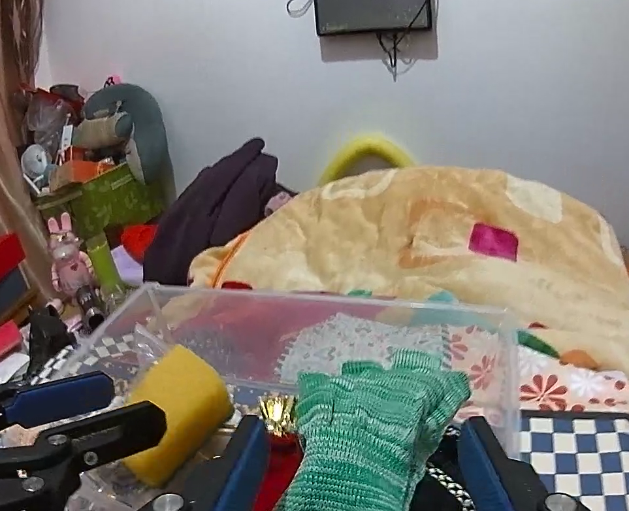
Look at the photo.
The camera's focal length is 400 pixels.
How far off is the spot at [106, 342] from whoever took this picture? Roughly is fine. About 24 cm from the camera.
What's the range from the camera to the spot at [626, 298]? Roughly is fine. The camera is 51 cm from the spot at [626, 298].
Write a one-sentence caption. Robot grippers reach toward a clear plastic bin of assorted items in front of a cluttered bed.
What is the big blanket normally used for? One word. Warmth
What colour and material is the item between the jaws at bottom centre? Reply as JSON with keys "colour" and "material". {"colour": "green", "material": "knitted fabric"}
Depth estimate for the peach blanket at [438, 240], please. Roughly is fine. Roughly 65 cm.
